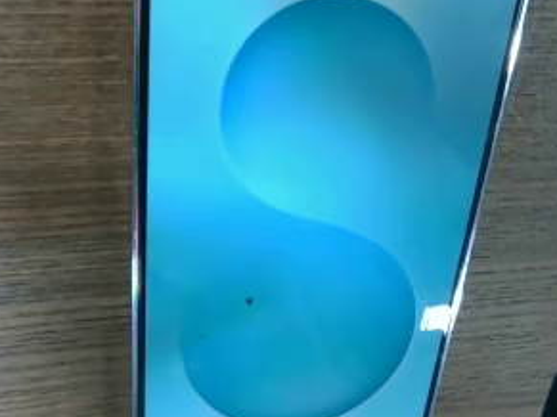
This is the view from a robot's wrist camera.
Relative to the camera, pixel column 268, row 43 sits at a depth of 11 cm.
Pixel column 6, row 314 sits 12 cm from the camera.
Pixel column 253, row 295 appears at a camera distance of 13 cm.
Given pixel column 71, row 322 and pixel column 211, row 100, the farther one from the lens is pixel column 71, row 322.
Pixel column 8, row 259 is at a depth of 12 cm.
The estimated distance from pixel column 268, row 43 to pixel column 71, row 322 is 7 cm.
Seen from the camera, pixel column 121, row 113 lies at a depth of 11 cm.
